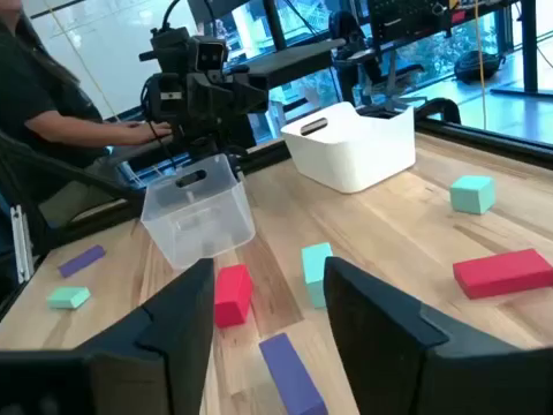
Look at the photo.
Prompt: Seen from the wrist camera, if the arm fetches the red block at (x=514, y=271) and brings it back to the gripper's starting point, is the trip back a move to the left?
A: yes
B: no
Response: A

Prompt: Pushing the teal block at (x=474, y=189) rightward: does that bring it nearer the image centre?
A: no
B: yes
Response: A

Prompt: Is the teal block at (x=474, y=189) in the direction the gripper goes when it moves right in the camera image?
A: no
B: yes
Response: B

